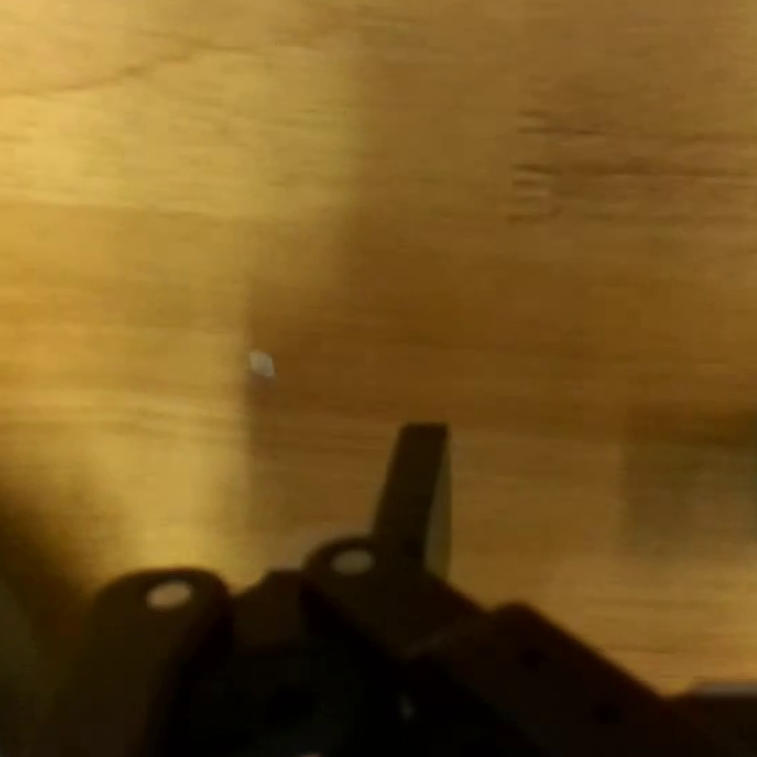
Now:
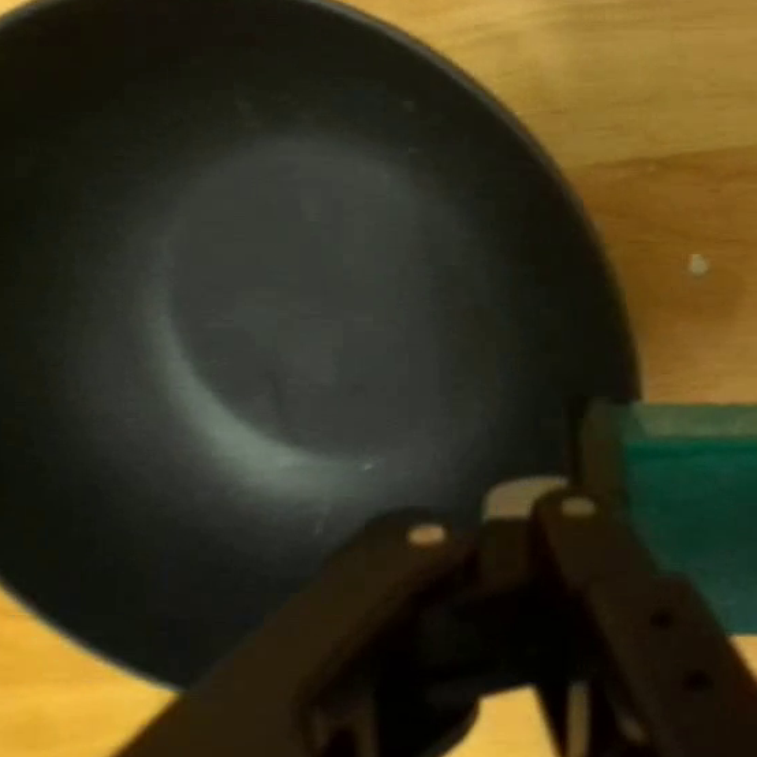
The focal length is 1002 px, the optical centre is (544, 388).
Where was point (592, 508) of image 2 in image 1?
on the gripper
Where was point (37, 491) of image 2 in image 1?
out of view
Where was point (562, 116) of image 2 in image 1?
[98, 523]
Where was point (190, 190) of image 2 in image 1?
out of view
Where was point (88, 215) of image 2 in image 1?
out of view
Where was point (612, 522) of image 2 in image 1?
on the gripper
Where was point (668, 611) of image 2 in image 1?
on the gripper
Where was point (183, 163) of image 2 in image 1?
out of view
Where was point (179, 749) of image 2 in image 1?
on the gripper
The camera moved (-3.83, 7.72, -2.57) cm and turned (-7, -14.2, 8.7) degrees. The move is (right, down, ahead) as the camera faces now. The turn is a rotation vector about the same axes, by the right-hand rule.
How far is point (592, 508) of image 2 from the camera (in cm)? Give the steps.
Same point in image 1: it moves with the camera, so can't triangulate
Depth by eye ≈ 12.5 cm
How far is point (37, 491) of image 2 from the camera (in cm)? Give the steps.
Same point in image 1: out of view, so can't triangulate
Depth by eye ≈ 24.8 cm
